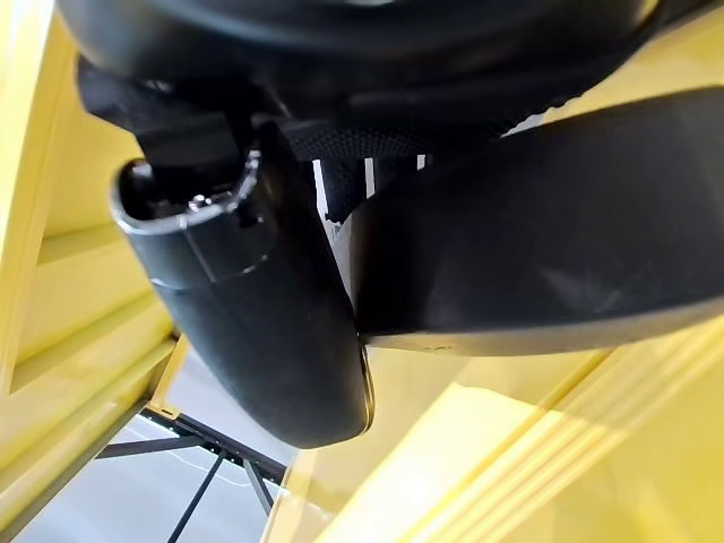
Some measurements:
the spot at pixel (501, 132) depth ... 7 cm.
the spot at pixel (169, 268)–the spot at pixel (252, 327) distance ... 2 cm.
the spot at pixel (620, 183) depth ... 6 cm.
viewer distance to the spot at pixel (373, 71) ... 5 cm.
